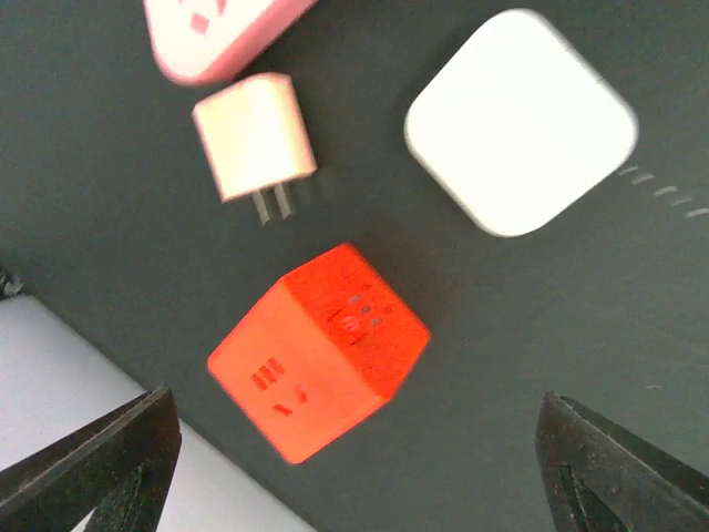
Query: Taking the red plug as the fixed target, in which direction, right or left, must the pink outlet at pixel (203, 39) travel within the frame?
Options: right | left
Result: right
Query: vertically in the picture, does the pink outlet go down or up to reach the red plug?
Options: up | down
Result: down
Query: Does the red plug measure more than 3 centimeters in width?
Options: Yes | No
Result: Yes
